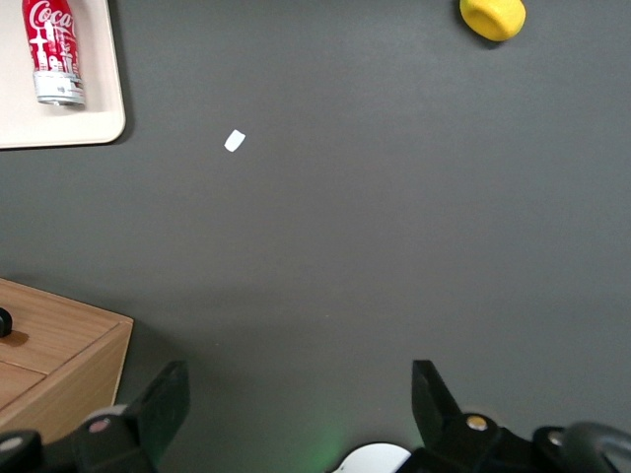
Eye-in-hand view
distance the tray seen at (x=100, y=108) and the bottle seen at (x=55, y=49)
Close to 3.2 in.
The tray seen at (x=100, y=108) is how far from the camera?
That's 20.5 in.
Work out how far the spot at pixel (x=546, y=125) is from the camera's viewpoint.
Its depth is about 20.6 in.
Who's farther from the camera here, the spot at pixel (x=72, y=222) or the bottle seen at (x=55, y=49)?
My answer is the spot at pixel (x=72, y=222).
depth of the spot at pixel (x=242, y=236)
Roughly 22.0 in from the viewpoint.
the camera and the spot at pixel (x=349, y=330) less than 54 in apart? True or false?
true
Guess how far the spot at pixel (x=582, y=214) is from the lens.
That's 21.6 in.
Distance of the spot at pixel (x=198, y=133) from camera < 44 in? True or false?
true
